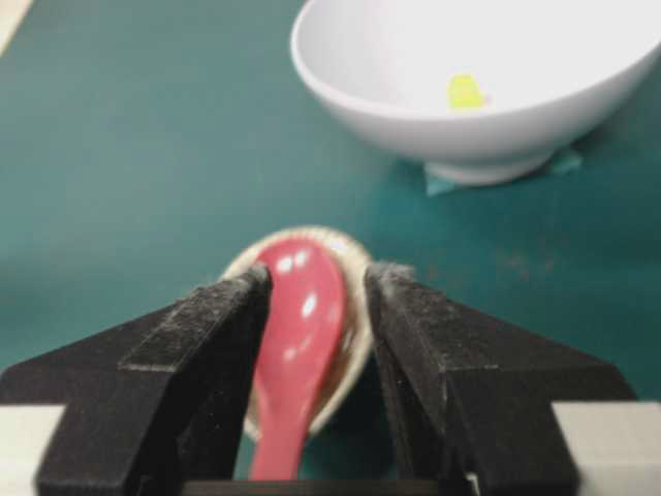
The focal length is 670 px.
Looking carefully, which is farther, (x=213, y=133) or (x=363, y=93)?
(x=213, y=133)

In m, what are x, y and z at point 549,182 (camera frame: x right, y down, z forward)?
(0.099, -0.034, 0.295)

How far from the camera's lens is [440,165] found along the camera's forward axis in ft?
0.965

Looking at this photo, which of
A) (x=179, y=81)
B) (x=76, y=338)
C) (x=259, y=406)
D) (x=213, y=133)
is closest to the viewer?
(x=259, y=406)

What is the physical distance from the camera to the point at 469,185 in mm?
303

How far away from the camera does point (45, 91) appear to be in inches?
18.99

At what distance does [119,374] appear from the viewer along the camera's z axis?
85 mm

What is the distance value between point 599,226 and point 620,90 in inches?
2.28

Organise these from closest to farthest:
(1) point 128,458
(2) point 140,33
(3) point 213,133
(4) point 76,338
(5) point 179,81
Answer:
(1) point 128,458, (4) point 76,338, (3) point 213,133, (5) point 179,81, (2) point 140,33

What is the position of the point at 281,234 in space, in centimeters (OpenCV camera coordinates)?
(-1.8, -1.0, 27.2)

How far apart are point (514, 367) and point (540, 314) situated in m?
0.171

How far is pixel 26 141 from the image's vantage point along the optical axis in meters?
0.436

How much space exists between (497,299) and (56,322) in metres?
0.197

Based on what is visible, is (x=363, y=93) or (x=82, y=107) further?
(x=82, y=107)

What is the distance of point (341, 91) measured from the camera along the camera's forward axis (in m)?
0.317

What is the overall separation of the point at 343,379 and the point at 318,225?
10.4 centimetres

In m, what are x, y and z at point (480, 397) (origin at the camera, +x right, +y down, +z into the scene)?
(0.019, 0.017, 0.081)

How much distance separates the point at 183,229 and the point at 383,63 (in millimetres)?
133

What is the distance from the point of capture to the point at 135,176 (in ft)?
1.236

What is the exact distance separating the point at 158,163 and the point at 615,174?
0.238 metres

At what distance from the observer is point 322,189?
0.329 meters

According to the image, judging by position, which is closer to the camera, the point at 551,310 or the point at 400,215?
the point at 551,310

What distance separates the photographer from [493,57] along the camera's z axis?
0.348m
